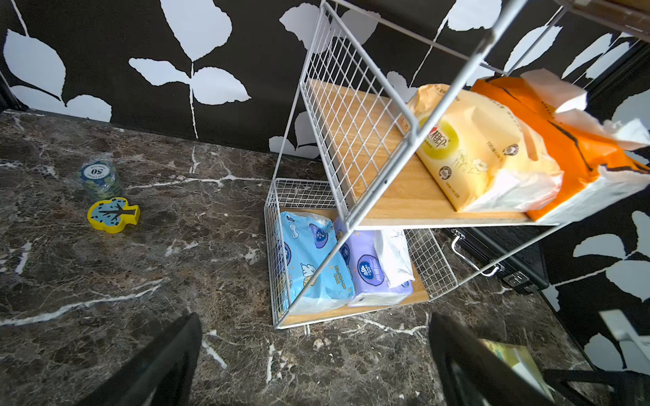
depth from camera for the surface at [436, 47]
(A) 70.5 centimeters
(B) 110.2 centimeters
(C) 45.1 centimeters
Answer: (C) 45.1 centimeters
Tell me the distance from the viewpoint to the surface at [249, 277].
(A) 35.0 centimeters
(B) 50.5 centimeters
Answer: (A) 35.0 centimeters
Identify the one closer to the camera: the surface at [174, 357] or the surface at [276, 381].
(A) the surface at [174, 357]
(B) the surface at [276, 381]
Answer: (A) the surface at [174, 357]
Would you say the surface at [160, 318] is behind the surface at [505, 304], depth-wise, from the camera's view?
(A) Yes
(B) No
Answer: (B) No
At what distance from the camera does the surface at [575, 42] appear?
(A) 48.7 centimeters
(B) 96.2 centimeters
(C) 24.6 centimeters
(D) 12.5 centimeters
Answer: (A) 48.7 centimeters
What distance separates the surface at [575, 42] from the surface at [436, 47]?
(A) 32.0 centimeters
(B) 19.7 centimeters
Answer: (A) 32.0 centimeters
